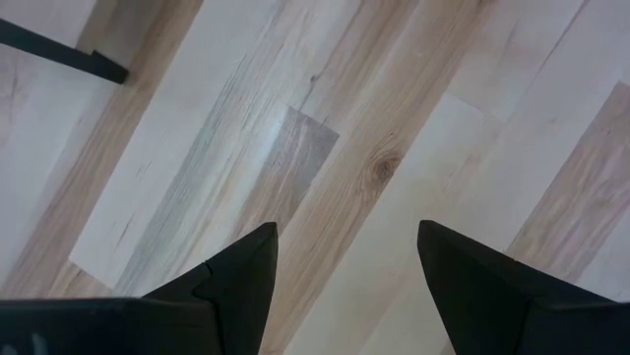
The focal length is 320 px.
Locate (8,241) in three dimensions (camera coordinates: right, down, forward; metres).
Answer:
(-0.242, 0.047, 0.247)

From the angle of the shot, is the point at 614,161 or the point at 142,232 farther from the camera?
the point at 142,232

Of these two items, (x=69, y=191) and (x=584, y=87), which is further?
(x=69, y=191)

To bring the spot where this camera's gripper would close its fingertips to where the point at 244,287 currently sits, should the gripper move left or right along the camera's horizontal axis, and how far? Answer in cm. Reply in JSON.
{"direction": "left", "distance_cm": 2.7}

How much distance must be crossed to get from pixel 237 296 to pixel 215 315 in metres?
0.011

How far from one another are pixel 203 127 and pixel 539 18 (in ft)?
0.763

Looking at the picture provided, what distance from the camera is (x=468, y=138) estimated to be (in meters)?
0.206

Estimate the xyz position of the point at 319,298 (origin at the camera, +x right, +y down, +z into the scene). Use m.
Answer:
(0.001, 0.081, 0.220)

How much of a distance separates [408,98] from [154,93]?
0.589ft

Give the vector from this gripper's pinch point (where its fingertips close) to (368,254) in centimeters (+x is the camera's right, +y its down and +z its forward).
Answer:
(2.4, 3.1, 10.6)

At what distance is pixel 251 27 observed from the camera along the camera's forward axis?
8.66 inches

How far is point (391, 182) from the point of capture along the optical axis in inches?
8.37

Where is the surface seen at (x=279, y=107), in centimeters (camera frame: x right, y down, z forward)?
(-2.7, -5.0, 22.0)

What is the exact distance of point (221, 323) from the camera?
0.200 ft

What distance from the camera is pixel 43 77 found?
23.9 centimetres

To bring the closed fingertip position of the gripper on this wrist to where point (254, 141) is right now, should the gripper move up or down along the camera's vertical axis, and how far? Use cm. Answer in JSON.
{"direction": "up", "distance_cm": 4.6}

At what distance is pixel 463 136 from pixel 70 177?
11.24 inches

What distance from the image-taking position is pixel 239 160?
0.735ft

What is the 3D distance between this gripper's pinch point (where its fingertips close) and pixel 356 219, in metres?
0.108

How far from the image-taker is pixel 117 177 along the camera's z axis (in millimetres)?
235

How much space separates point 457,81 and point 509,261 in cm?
16.2

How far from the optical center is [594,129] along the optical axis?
19.7 cm

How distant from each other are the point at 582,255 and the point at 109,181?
1.077 ft

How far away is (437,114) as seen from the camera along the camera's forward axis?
20.8 centimetres

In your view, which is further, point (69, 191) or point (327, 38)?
point (69, 191)
